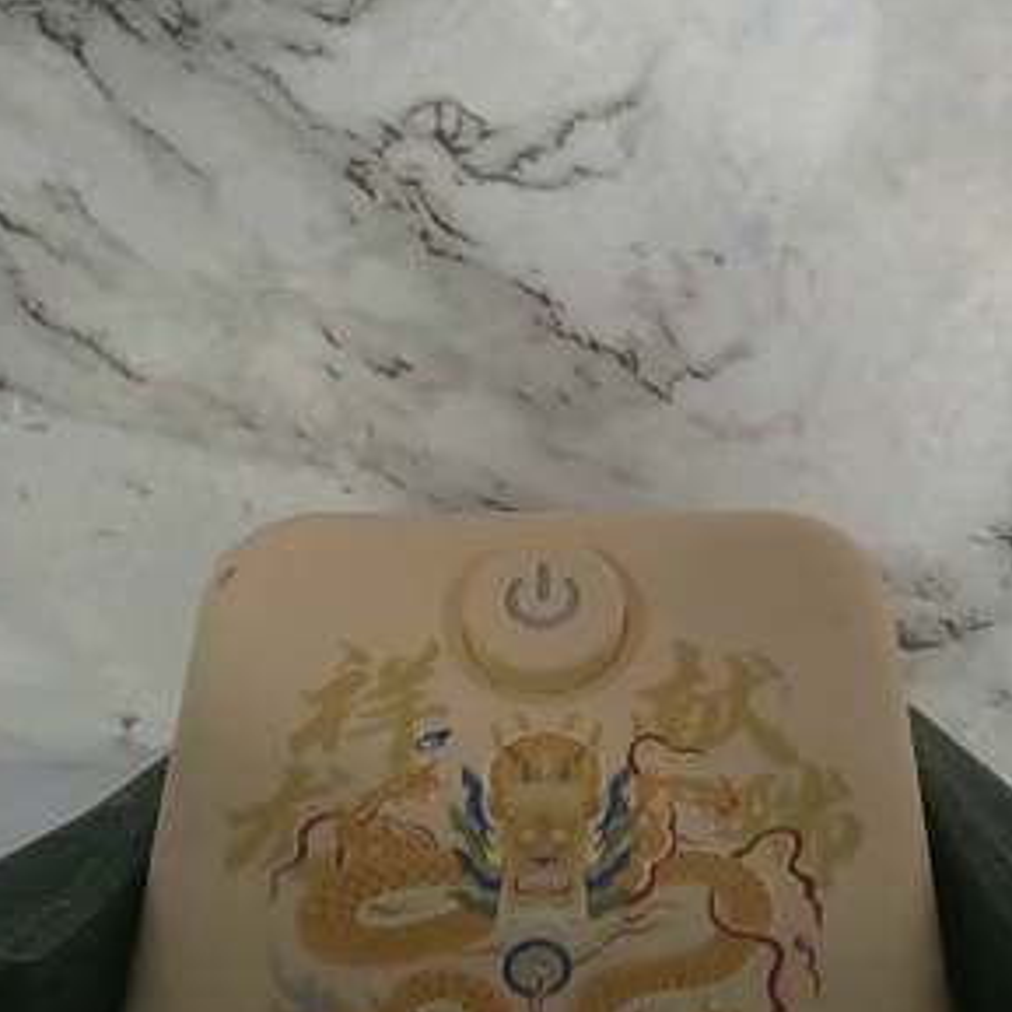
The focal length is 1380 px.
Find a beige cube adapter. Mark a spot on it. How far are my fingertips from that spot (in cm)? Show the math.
Where the fingertips would meet: at (587, 739), depth ≈ 14.9 cm
Beige cube adapter: at (541, 1003), depth ≈ 8.9 cm
Forward = object depth − fingertip depth = 8.9 − 14.9 = -6.0 cm
Right of the fingertips ≈ -0.1 cm
Down from the fingertips ≈ 0.9 cm
Straight-line distance = √(forward² + right² + down²) = √((-6.0)² + (-0.1)² + 0.9²) = 6.1 cm
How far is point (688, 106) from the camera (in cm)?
16.0
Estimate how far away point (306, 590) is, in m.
0.108
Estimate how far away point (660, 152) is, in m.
0.162
